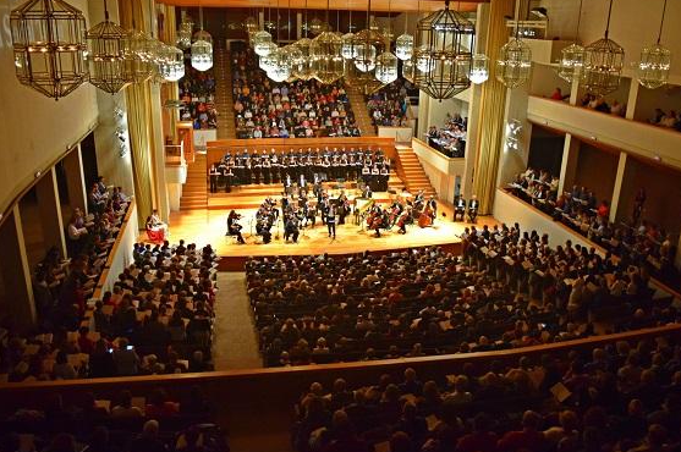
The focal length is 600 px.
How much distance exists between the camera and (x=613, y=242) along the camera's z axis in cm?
1272

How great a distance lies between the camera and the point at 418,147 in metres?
21.3

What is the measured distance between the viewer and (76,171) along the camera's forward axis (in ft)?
42.0

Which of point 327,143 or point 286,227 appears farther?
point 327,143

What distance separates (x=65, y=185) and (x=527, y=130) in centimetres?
1418

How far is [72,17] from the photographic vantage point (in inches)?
201

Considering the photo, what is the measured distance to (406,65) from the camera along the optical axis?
7207 mm

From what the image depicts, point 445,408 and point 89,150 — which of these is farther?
point 89,150

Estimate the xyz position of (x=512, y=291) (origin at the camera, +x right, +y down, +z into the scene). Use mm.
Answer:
(3536, 1342, 12287)

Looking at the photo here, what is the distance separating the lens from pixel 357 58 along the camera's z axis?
774cm

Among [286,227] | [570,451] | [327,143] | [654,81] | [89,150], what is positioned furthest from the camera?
[327,143]

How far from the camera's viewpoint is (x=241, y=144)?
21.0 m

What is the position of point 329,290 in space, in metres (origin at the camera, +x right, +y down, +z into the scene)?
(-0.18, 1.07, 10.03)

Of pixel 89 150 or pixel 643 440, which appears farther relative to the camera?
pixel 89 150

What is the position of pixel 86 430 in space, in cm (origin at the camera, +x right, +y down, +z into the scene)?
(-210, 170, 497)

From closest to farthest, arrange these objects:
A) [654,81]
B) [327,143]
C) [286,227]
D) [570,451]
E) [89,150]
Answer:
1. [570,451]
2. [654,81]
3. [286,227]
4. [89,150]
5. [327,143]

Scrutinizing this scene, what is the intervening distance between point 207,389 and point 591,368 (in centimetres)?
398

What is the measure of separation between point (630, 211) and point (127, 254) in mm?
12495

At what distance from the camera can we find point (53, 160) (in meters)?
9.89

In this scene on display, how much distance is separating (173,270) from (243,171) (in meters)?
9.01

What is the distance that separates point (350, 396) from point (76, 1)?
10.6 metres

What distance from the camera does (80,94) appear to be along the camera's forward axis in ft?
40.4

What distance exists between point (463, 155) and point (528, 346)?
41.1 feet
